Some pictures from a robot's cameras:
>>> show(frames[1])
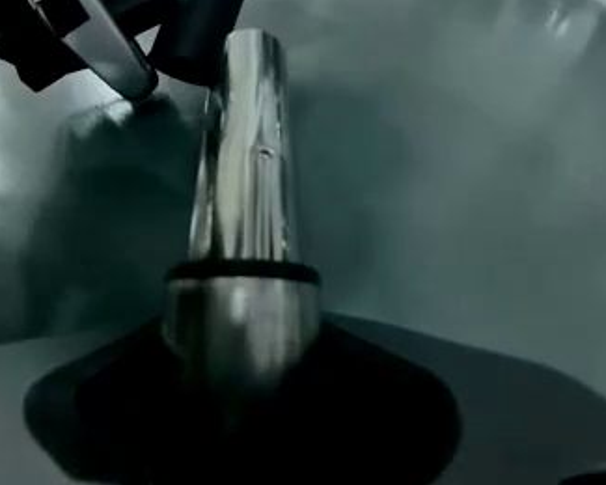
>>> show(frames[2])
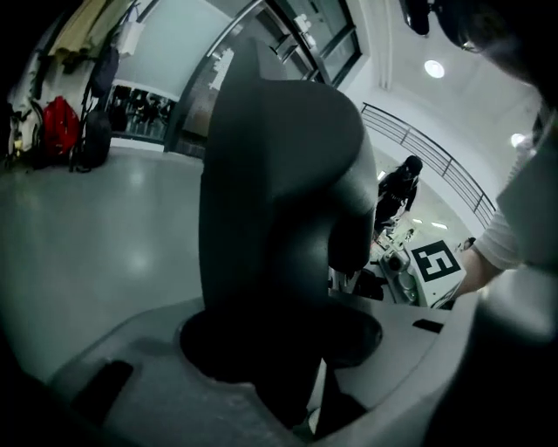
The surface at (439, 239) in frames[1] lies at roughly 15.3 centimetres from the camera.
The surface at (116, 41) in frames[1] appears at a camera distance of 10.4 centimetres.
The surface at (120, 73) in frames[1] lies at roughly 12.3 centimetres from the camera.
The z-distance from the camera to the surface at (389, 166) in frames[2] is 346.6 centimetres.
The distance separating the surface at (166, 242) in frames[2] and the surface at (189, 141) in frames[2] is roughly 171.7 centimetres.
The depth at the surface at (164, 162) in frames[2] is 107.9 centimetres.
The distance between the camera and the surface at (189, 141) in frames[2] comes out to 147.4 centimetres.
